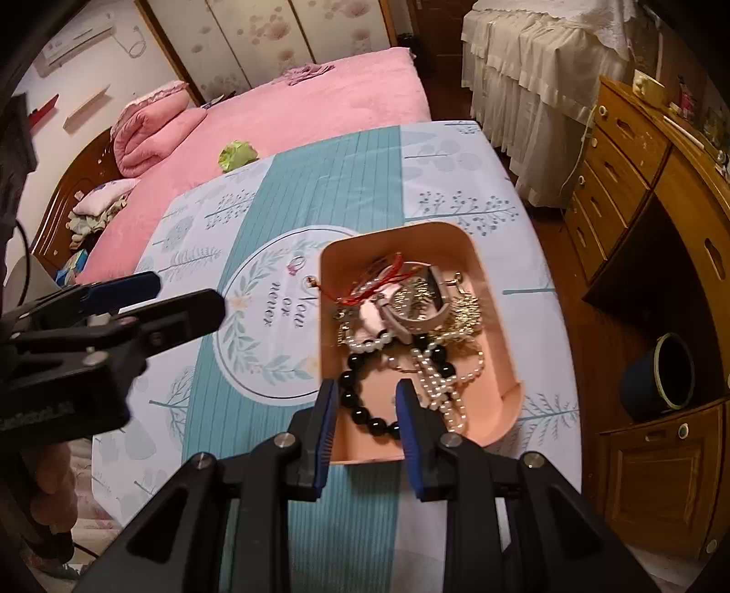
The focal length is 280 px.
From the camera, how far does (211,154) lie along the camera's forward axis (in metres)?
0.899

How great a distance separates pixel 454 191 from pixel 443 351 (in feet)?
0.662

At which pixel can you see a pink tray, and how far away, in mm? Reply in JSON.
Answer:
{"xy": [486, 293], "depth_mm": 194}

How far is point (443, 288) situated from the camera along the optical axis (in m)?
0.207

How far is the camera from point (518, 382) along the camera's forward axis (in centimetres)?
15.1

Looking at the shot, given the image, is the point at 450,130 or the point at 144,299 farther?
the point at 450,130

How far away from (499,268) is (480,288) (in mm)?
52

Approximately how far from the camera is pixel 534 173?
0.864m

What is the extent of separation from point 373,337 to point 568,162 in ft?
3.582

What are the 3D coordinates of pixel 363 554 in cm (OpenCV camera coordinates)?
(-0.2, 18.7, 15.8)

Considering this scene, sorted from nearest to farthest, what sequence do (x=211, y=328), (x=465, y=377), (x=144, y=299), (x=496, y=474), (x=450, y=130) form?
(x=496, y=474) → (x=211, y=328) → (x=144, y=299) → (x=465, y=377) → (x=450, y=130)

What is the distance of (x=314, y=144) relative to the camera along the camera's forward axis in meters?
0.425

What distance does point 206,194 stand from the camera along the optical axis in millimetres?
455

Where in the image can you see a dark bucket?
(662, 374)

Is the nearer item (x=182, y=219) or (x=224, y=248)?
(x=224, y=248)

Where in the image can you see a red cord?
[388, 278]

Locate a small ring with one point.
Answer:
(295, 265)

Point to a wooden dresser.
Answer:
(639, 192)

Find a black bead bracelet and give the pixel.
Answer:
(355, 402)

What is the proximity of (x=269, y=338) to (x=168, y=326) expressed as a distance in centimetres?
18.2

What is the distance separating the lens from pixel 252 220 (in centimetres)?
36.2

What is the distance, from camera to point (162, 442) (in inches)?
9.42

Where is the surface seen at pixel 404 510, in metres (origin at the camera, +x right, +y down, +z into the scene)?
(0.029, 0.147, 0.170)
